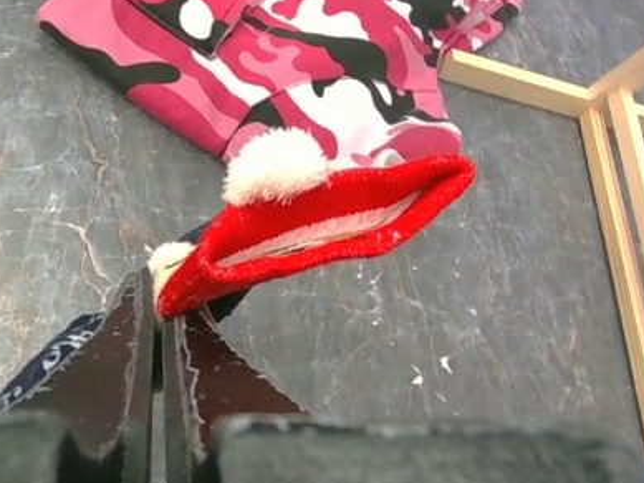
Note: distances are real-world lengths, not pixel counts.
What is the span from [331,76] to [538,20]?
0.27m

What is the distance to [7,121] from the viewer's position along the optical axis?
15.77 inches

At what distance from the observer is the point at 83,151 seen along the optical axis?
417 mm

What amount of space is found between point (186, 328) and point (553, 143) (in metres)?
0.55

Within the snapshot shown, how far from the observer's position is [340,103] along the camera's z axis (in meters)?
0.48

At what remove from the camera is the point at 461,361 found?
19.07 inches

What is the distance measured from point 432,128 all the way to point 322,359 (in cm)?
16.3

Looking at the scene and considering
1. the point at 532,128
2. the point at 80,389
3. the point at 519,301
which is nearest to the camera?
the point at 80,389

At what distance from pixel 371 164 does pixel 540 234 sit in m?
0.17

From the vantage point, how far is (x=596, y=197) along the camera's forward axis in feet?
1.98

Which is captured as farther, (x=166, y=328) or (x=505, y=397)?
(x=505, y=397)

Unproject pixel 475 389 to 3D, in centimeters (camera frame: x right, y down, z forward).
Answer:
(9.2, 9.2, 48.1)

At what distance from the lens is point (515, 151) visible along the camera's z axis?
1.928ft

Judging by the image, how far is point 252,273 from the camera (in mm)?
113

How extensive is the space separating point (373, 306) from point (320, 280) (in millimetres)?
38

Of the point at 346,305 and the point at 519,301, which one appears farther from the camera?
the point at 519,301

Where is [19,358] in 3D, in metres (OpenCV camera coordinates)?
(-0.157, 0.062, 0.353)

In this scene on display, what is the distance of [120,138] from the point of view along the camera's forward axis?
1.416 feet

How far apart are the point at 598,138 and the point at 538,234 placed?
0.11 meters

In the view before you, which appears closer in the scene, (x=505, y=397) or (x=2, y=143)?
(x=2, y=143)

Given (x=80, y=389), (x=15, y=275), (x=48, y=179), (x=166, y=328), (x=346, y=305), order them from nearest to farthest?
1. (x=80, y=389)
2. (x=166, y=328)
3. (x=15, y=275)
4. (x=48, y=179)
5. (x=346, y=305)

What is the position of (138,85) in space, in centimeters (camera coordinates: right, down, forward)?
(-11.3, -9.7, 42.9)

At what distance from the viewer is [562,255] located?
0.56 meters
